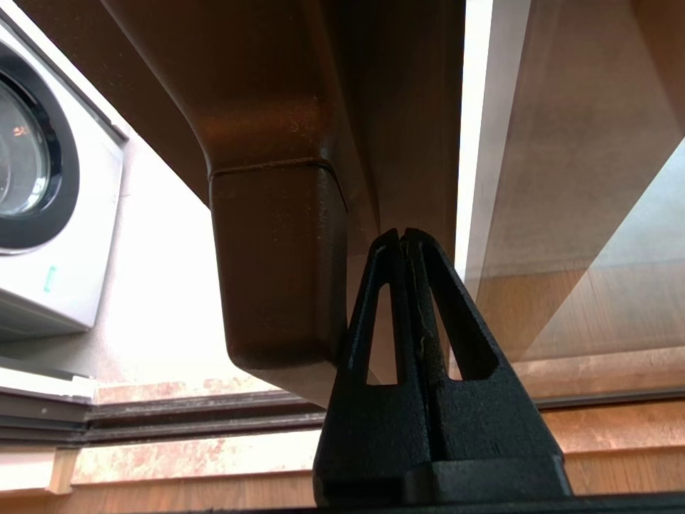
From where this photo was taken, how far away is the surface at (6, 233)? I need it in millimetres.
Depth: 1083 millimetres.
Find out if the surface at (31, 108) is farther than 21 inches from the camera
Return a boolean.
true
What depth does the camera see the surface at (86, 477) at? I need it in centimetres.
124.2 centimetres from the camera.
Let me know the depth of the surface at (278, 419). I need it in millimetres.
That's 1191 millimetres.
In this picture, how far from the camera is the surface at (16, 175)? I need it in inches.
Close to 48.2 inches.
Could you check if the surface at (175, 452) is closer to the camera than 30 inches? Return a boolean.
false
